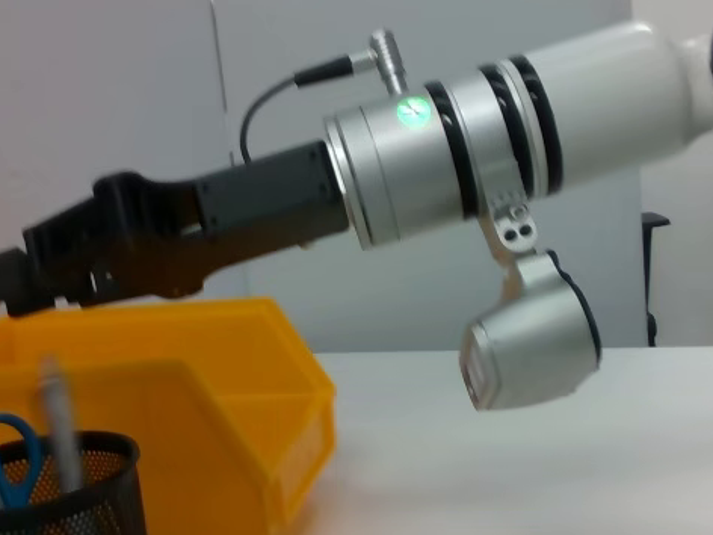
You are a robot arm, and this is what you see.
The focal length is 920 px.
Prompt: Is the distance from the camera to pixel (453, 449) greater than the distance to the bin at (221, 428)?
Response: Yep.

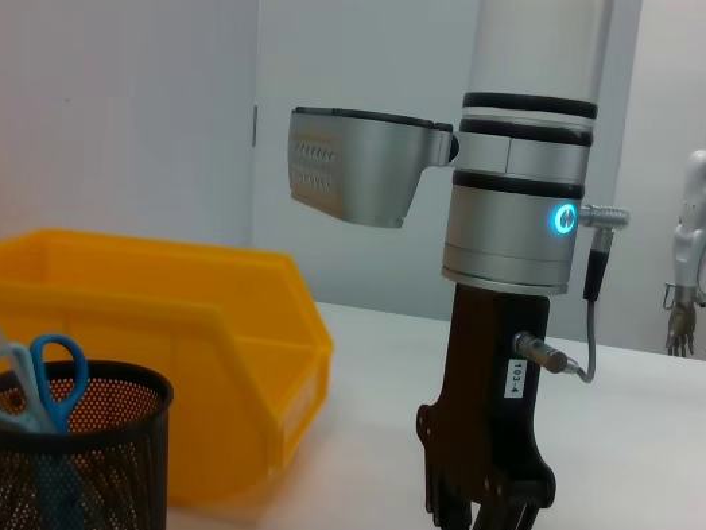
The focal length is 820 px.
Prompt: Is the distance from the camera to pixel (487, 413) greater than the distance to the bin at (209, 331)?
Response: Nope.

